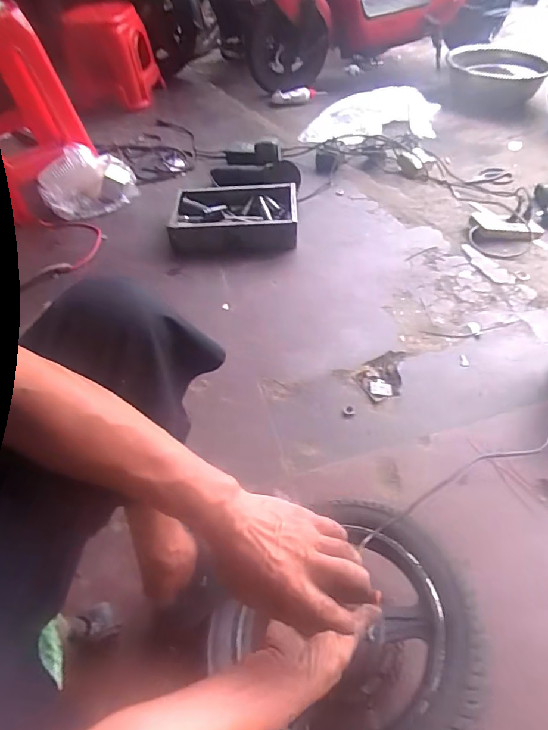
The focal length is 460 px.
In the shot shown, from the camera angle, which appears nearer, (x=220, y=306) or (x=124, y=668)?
(x=124, y=668)

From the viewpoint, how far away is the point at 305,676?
417 millimetres

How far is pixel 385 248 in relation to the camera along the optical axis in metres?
1.236

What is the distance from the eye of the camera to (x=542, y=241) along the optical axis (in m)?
1.272

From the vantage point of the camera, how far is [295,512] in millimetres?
424

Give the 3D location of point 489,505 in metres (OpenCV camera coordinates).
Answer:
(0.352, 0.229, 0.750)

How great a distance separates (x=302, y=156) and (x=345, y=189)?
8.90 inches

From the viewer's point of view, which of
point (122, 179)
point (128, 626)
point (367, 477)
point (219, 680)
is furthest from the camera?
point (122, 179)

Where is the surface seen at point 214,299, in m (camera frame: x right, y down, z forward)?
(-0.147, -0.160, 1.128)

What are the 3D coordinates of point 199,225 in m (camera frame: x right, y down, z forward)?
(-0.204, -0.384, 1.266)

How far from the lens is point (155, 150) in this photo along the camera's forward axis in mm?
1664

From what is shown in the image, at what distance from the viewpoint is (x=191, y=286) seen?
1.144 m

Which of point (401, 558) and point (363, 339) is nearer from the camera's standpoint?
point (401, 558)

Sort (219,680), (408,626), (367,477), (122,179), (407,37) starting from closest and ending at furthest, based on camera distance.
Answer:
(219,680) → (408,626) → (367,477) → (122,179) → (407,37)

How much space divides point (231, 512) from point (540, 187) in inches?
57.39

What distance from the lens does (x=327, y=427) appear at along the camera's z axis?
86.1 centimetres

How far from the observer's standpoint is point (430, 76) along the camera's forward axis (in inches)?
89.50

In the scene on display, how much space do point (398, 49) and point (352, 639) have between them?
276.5 centimetres

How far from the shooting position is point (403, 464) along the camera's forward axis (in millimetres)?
808

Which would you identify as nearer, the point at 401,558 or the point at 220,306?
the point at 401,558

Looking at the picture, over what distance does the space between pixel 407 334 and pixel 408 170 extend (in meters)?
0.804

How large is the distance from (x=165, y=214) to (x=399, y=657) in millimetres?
1294

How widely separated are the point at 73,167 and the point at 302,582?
1382mm
